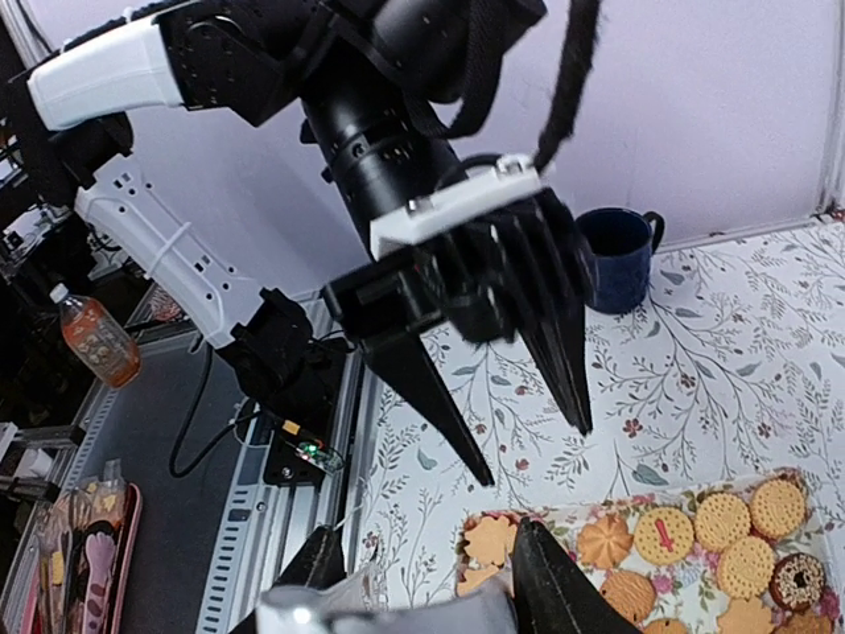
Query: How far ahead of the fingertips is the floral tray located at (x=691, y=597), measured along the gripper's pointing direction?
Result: Moving straight along its axis, the tool tip reaches the level of the floral tray after 6.7 centimetres.
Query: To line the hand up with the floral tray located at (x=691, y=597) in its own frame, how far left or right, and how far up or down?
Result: The in-plane displacement from the gripper axis to the floral tray located at (x=691, y=597) amounts to 19.2 centimetres to the right and 20.0 centimetres down.
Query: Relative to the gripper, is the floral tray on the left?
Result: No
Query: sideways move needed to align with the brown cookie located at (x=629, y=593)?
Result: Compared with the fingertips, the brown cookie located at (x=629, y=593) sits off to the side by 14.6 centimetres to the right.
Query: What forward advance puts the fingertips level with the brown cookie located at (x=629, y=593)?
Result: Projected onto the approach axis, the distance from the fingertips to the brown cookie located at (x=629, y=593) comes to 8.4 centimetres.
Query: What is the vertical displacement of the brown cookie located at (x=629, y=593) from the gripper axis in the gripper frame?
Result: In the eye-in-hand camera, the up/down gap between the gripper's aim and the brown cookie located at (x=629, y=593) is 20.3 centimetres down.
